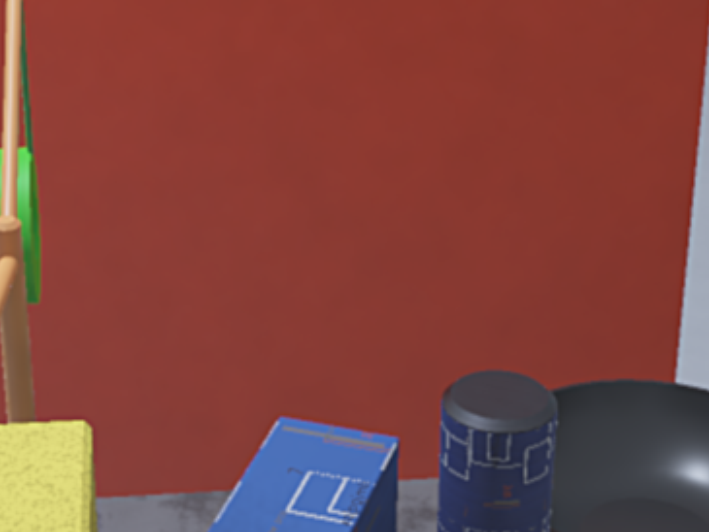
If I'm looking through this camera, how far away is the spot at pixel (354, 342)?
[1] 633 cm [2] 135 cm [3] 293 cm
2
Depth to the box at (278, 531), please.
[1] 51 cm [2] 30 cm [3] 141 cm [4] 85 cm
4
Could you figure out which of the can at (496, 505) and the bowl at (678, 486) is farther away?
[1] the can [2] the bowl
2
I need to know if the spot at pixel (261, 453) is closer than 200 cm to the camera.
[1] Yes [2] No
1
